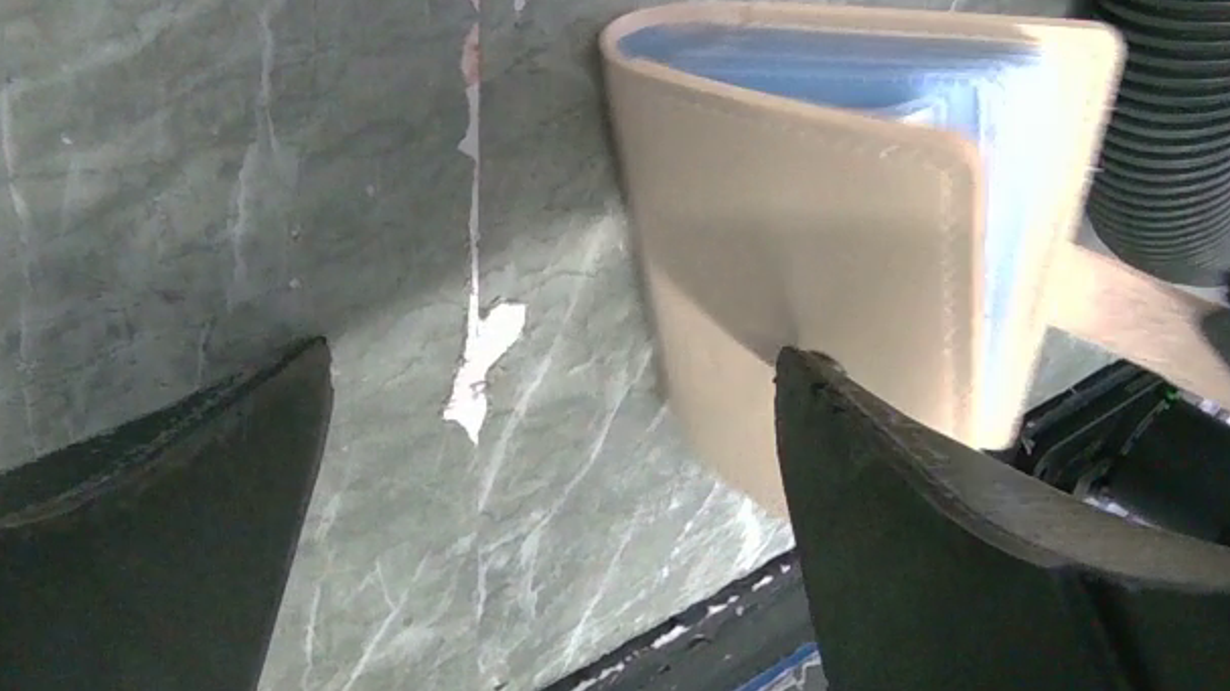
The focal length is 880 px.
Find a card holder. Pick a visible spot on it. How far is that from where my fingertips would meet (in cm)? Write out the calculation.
Where the fingertips would meet: at (549, 362), depth ≈ 14.9 cm
Card holder: at (858, 142), depth ≈ 12.1 cm
Forward = object depth - fingertip depth = 12.1 - 14.9 = -2.8 cm
Right of the fingertips ≈ 4.4 cm
Down from the fingertips ≈ -3.4 cm
Straight-line distance = sqrt(forward^2 + right^2 + down^2) = sqrt((-2.8)^2 + 4.4^2 + (-3.4)^2) = 6.2 cm
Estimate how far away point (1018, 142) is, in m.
0.135
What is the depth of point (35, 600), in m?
0.071
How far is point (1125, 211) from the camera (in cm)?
26.8
